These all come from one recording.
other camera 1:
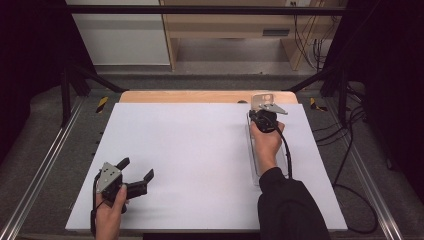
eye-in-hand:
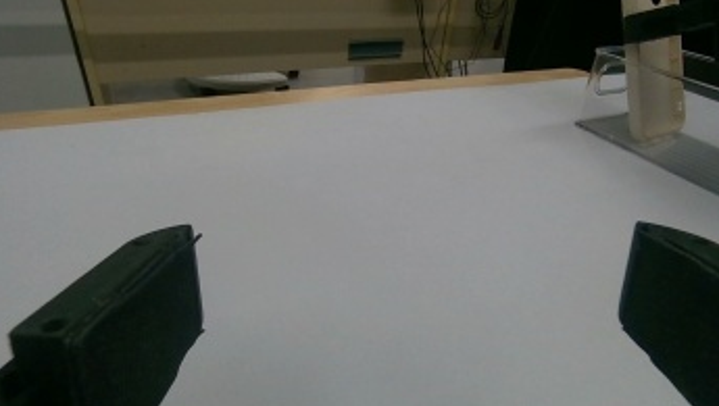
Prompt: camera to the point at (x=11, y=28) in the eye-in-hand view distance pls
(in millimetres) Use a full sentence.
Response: In camera coordinates, the point at (x=11, y=28) in the eye-in-hand view has a depth of 1134 mm.

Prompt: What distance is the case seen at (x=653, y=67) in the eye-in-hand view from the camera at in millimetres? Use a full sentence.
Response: The camera sees the case seen at (x=653, y=67) in the eye-in-hand view at a depth of 388 mm.

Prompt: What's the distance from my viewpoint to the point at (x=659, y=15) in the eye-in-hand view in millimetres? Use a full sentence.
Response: The z-distance from the camera to the point at (x=659, y=15) in the eye-in-hand view is 361 mm.

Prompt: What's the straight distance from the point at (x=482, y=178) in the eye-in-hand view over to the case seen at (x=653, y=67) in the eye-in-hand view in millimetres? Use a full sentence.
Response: The estimated distance from the case seen at (x=653, y=67) in the eye-in-hand view to the point at (x=482, y=178) in the eye-in-hand view is 191 mm.

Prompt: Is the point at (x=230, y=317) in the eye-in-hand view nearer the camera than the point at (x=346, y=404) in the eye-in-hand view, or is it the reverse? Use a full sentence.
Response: Weighing the point at (x=230, y=317) in the eye-in-hand view against the point at (x=346, y=404) in the eye-in-hand view for camera distance, the nearer is the point at (x=346, y=404) in the eye-in-hand view.

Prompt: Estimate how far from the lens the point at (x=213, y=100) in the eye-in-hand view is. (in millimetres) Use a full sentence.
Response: Along the camera's viewing axis, the point at (x=213, y=100) in the eye-in-hand view is 497 mm out.

